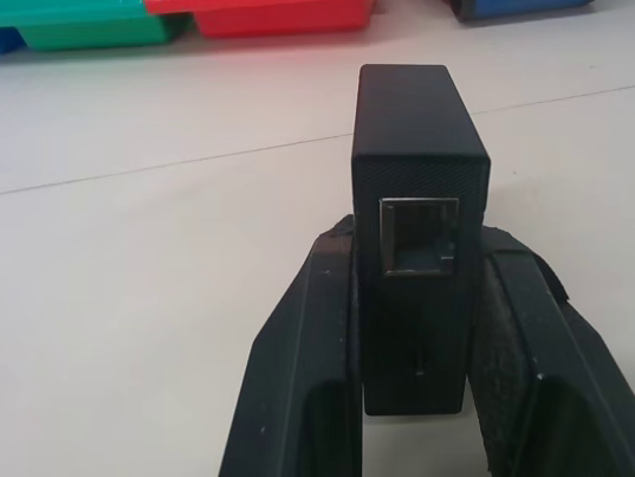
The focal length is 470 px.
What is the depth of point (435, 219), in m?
0.07
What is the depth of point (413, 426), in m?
0.09
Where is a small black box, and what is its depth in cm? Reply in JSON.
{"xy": [416, 205], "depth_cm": 7.1}
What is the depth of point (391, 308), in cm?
7.8
